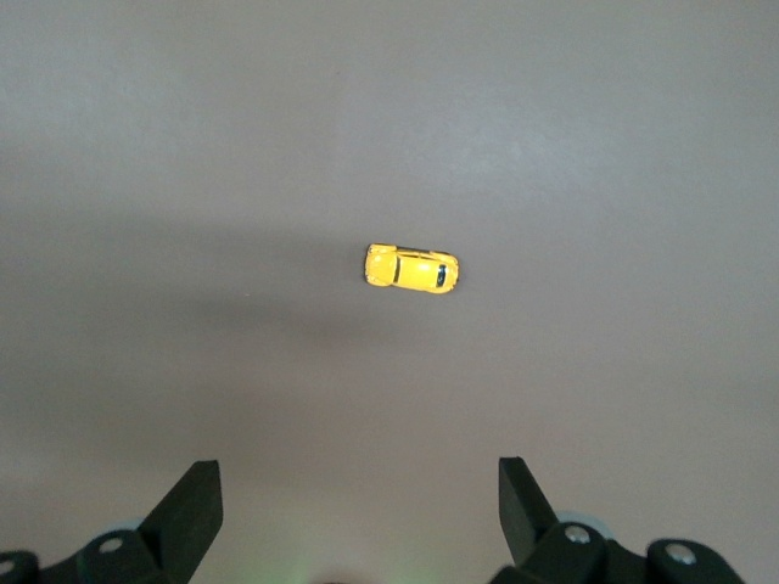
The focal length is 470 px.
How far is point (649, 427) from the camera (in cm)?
58.1
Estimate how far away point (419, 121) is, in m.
0.520
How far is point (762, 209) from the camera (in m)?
0.518
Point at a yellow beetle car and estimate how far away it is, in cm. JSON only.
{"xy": [409, 268], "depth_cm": 51.2}
